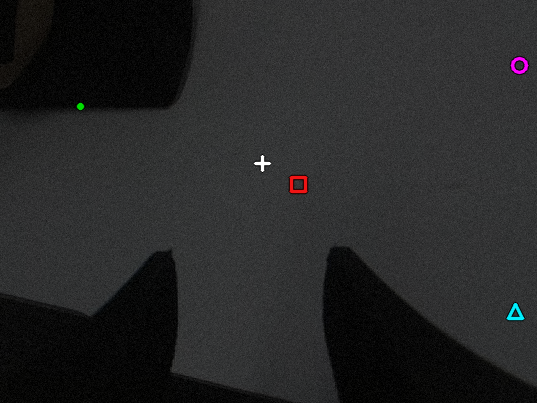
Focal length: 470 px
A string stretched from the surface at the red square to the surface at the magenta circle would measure 23.6 cm.
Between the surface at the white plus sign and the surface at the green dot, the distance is 17.1 cm.
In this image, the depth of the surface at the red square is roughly 38.0 cm.
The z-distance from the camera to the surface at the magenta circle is 43.5 cm.
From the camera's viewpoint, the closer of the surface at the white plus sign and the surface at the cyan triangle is the surface at the cyan triangle.
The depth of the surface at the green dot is 41.5 cm.
